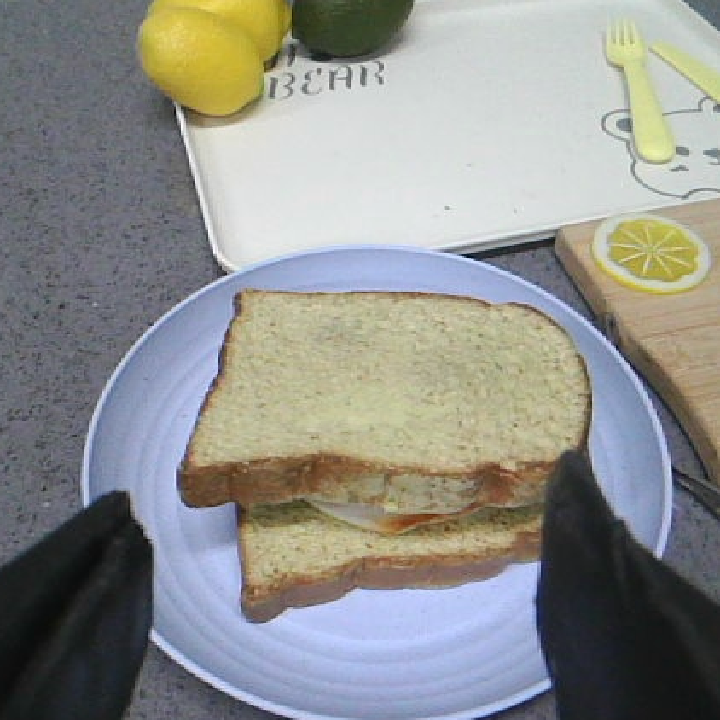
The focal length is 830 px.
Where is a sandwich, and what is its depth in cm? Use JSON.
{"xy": [383, 432], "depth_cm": 28.5}
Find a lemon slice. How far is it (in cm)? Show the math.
Location: (652, 253)
Edges: (592, 253), (710, 253)
Size in the image = 710 - 592 = 118 px
Actual size ≈ 5.8 cm
Distance = focal length * actual size / size in the image = 830 * 5.8 / 118 = 40.8 cm
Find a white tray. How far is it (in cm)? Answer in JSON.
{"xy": [470, 139], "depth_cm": 51.4}
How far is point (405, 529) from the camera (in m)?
0.303
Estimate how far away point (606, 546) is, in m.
0.097
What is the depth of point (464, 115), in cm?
53.3
